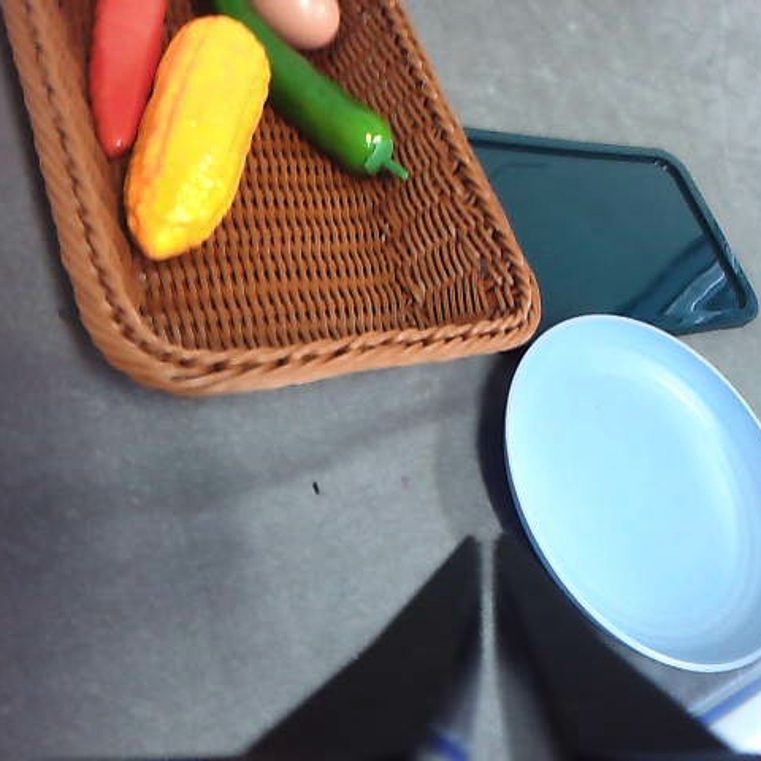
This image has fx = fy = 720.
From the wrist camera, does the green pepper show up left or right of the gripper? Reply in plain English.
That's left.
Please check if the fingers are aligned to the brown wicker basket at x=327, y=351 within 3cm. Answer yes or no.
No.
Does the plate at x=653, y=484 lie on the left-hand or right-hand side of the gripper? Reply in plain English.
Right, as far as I can tell.
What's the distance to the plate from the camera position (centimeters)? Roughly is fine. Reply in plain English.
Looks like 42cm.
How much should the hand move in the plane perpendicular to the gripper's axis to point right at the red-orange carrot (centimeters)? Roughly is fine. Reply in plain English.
Translate 16cm to the left and 9cm up.
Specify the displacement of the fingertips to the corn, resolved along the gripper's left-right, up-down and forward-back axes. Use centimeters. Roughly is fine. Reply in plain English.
That's 12cm to the left, 6cm up and 21cm forward.
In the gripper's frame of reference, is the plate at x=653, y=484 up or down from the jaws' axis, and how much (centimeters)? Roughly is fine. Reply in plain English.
In gripper coordinates, the vertical correction needed to align with the plate at x=653, y=484 is 13cm down.
